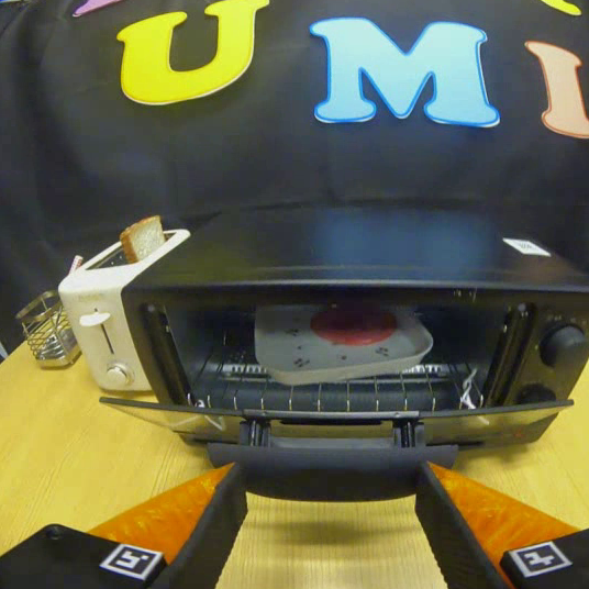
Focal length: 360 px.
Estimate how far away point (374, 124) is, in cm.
53.7
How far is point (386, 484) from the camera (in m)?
0.137
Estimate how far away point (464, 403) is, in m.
0.251
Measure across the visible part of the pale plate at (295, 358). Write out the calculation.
Real size ≈ 15.8 cm
Edges: (255, 345), (432, 345)
Size in the image = 432 - 255 = 177 px
